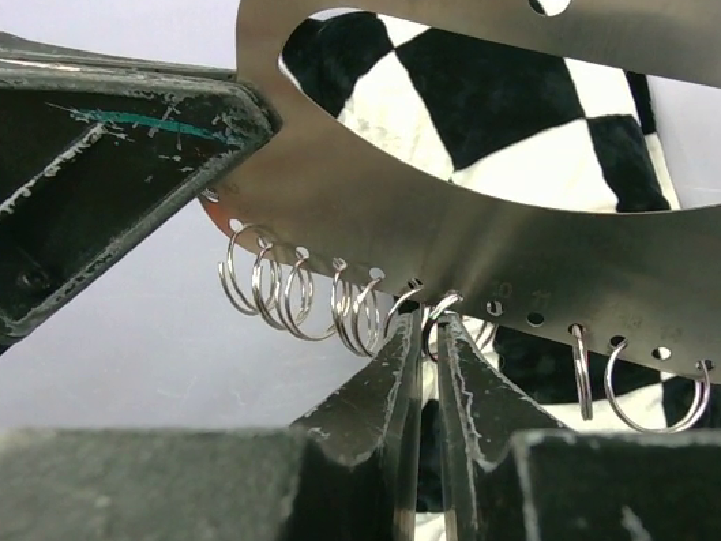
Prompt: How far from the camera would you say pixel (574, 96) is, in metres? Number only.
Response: 0.581

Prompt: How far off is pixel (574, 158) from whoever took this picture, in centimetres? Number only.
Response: 57.1

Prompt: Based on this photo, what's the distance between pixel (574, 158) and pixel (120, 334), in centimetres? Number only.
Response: 48.2

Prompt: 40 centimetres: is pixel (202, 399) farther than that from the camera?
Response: yes

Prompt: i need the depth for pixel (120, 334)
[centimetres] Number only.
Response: 60.9

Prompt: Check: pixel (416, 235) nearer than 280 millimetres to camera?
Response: yes

